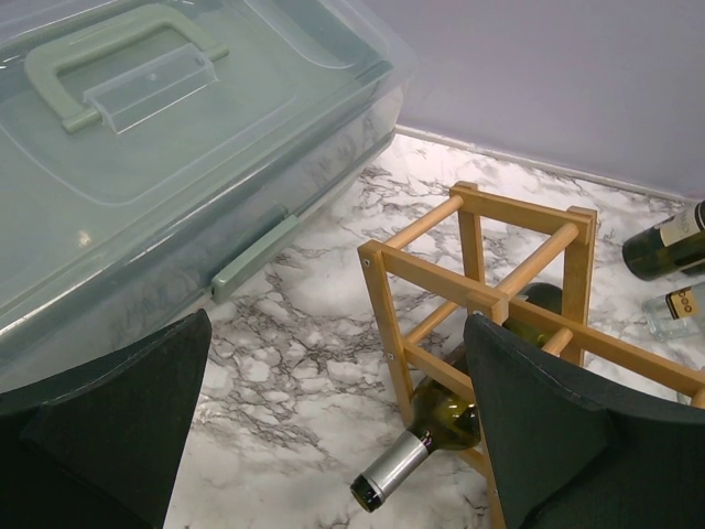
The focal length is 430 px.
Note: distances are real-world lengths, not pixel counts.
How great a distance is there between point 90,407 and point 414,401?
34.3cm

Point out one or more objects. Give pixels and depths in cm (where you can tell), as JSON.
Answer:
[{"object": "lidded plastic box", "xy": [166, 165], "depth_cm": 25.8}, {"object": "wine rack", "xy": [485, 277]}, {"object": "dark green glass wine bottle", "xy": [446, 413]}]

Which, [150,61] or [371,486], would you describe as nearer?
[150,61]

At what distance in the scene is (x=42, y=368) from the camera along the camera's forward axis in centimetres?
23.3

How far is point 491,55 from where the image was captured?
516mm

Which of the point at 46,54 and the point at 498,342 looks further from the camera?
the point at 46,54

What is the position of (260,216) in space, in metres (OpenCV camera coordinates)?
(-0.072, -0.040, 0.324)

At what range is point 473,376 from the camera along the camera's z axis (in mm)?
139

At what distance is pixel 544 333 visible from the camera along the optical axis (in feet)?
1.278

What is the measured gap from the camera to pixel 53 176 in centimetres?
23.5

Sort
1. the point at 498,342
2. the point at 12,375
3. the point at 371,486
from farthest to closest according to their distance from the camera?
the point at 371,486 → the point at 12,375 → the point at 498,342

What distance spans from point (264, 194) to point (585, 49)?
442mm

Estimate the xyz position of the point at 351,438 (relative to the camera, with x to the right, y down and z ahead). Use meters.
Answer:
(-0.004, 0.172, 0.442)

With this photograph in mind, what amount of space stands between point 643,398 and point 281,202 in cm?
29.1

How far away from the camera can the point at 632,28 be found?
0.477 m

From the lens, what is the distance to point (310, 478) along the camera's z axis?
41.6 centimetres

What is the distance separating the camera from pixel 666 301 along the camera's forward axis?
0.599 metres

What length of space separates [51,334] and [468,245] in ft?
1.115
